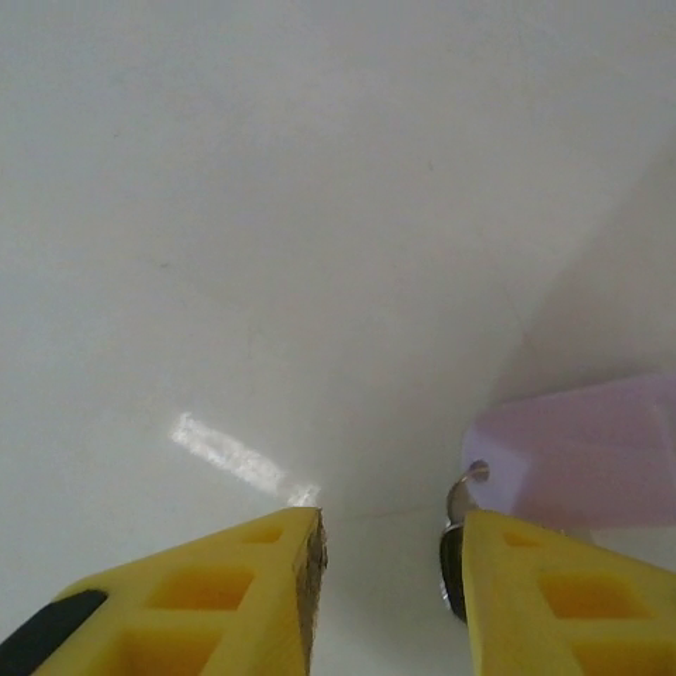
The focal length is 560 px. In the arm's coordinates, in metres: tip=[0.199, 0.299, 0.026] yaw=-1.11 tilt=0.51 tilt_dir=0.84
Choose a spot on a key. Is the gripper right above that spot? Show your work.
Key: at (454, 571)
Going straight down, the gripper lands at: (407, 511)
Gap right in the picture ≈ 0.009 m
Gap up in the picture ≈ -0.011 m
Picture right, in the arm's axes = (cos(yaw), sin(yaw)) = (cos(-1.11), sin(-1.11)) = (0.445, -0.896)
Picture up, in the arm's axes = (-sin(yaw), cos(yaw)) = (0.896, 0.445)
Move = gap right * picture right + gap up * picture up = 0.009 * (0.445, -0.896) + (-0.011) * (0.896, 0.445) = (-0.006, -0.013) m
New position = tip + move = (0.199, 0.299) + (-0.006, -0.013) = (0.193, 0.286) m
Distance to move = sqrt((-0.006)^2 + (-0.013)^2) = 0.014 m
Lined up (within 0.02 m)? 0.014 < 0.02, so yes
